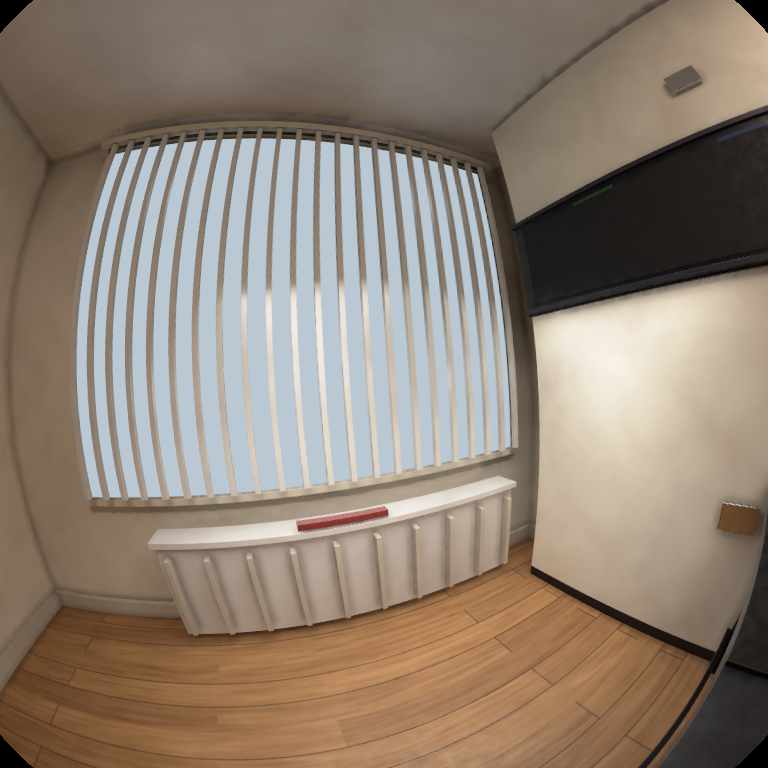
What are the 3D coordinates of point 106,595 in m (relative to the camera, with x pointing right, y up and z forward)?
(-1.537, -1.172, 0.954)

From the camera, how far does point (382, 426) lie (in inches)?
59.35

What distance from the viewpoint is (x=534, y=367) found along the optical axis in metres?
1.885

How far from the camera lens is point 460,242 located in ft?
5.583

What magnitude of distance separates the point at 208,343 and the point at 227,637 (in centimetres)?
141.4

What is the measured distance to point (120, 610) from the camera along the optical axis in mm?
947

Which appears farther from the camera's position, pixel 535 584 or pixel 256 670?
pixel 535 584

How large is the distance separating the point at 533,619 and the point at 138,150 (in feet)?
10.517

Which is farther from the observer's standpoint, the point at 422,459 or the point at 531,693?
the point at 422,459

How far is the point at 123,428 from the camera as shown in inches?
41.93

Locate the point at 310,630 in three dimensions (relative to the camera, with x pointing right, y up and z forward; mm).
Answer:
(-356, -1193, 1161)

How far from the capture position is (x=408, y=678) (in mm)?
850

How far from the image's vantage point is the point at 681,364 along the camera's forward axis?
74.6cm

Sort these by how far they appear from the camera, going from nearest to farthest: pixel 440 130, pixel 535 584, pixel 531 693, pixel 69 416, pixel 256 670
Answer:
pixel 531 693
pixel 256 670
pixel 69 416
pixel 535 584
pixel 440 130

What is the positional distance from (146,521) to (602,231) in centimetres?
242.5

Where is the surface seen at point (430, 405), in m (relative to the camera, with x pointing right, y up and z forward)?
(0.240, -0.111, 1.603)

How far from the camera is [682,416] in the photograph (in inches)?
29.43

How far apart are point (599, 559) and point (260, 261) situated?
6.899 feet

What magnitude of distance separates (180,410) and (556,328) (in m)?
1.753

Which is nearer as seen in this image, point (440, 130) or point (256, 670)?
point (256, 670)

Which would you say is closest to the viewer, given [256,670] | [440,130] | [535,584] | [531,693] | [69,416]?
[531,693]

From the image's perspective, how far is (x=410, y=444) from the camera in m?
1.559

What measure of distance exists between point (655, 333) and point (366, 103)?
179.8cm
